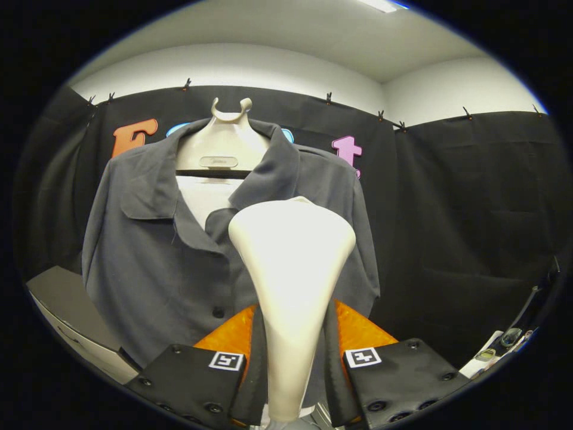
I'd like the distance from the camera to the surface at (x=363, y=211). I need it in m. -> 0.266
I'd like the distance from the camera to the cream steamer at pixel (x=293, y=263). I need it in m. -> 0.132
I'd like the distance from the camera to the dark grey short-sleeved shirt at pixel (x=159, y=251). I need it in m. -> 0.201
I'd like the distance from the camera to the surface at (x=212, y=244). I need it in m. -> 0.212
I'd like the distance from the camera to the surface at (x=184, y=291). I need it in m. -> 0.203
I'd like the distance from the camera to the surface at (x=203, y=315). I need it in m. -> 0.203
